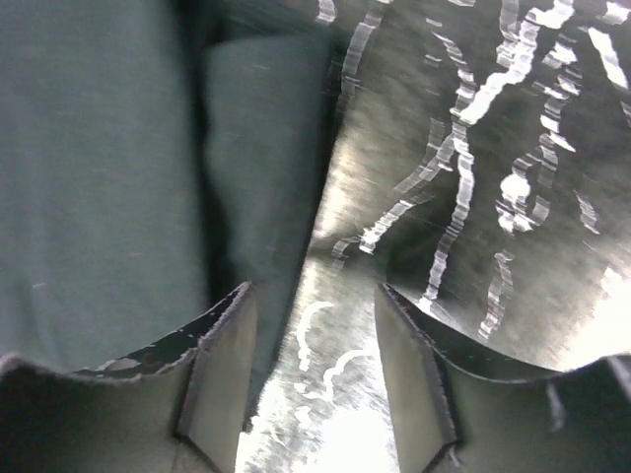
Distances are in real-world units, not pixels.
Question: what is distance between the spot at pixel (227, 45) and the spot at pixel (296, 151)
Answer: That's roughly 0.042 m.

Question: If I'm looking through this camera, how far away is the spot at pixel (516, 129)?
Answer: The camera is 0.127 m from the spot at pixel (516, 129).

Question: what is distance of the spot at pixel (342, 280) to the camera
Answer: 0.167 m, roughly.

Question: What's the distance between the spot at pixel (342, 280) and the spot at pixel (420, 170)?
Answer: ~0.056 m

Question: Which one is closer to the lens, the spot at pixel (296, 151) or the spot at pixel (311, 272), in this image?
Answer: Closer: the spot at pixel (296, 151)

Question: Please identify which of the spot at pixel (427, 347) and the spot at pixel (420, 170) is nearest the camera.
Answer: That's the spot at pixel (427, 347).

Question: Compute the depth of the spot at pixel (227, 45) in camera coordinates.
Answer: Estimated at 0.128 m.

